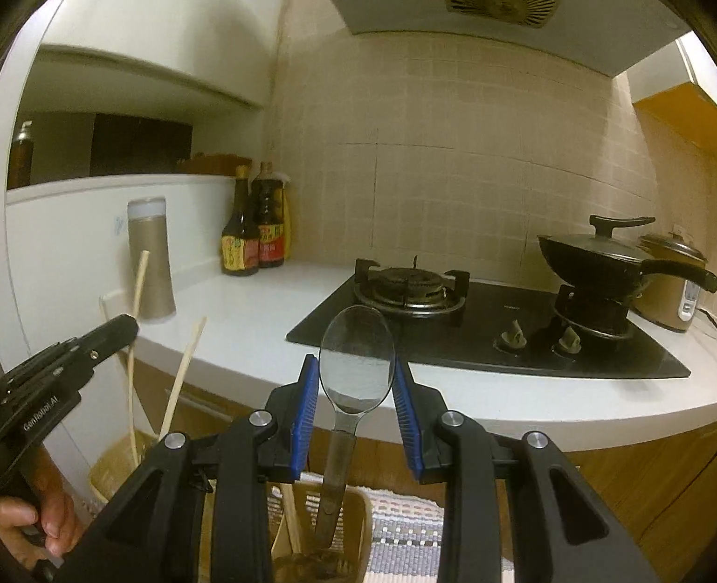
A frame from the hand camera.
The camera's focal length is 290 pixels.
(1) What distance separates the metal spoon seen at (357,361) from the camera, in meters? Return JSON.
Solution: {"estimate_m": 0.129}
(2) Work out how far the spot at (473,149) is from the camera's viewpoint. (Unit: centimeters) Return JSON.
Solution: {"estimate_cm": 68.1}
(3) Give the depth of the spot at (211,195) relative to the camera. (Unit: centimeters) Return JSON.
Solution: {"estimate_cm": 62.6}
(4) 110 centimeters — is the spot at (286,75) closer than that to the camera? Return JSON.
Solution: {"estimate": true}
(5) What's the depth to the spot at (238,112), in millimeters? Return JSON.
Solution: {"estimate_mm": 765}
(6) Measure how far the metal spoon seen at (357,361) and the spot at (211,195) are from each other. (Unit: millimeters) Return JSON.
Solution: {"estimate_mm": 678}
